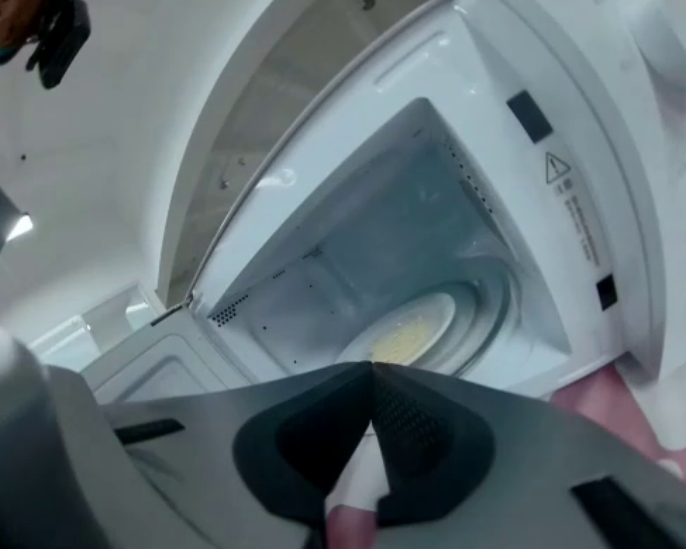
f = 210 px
Let me know the depth of point (496, 338).
A) 15 cm
B) 7 cm
Answer:
A) 15 cm
Using depth, how far is point (537, 269) from point (545, 190)?
A) 2 cm
B) 4 cm
Answer:
B) 4 cm
quick check: point (464, 297) or point (555, 245) closer to cam?
A) point (464, 297)
B) point (555, 245)
Answer:
B) point (555, 245)
Give the 3D distance separating point (540, 370) and point (496, 338).
A) 5 cm
B) 9 cm
Answer:
A) 5 cm
Report the depth value at point (540, 370).
A) 10 cm
B) 5 cm
Answer:
A) 10 cm
Which is nearer in depth, point (545, 190) or point (523, 354)?
A) point (545, 190)
B) point (523, 354)
Answer:
A) point (545, 190)
What is the distance between the camera and point (537, 269)?
A) 8 cm
B) 5 cm
Answer:
A) 8 cm
Between point (555, 245) and point (464, 297), what's the distance?
A) 17 cm
B) 9 cm
Answer:
A) 17 cm
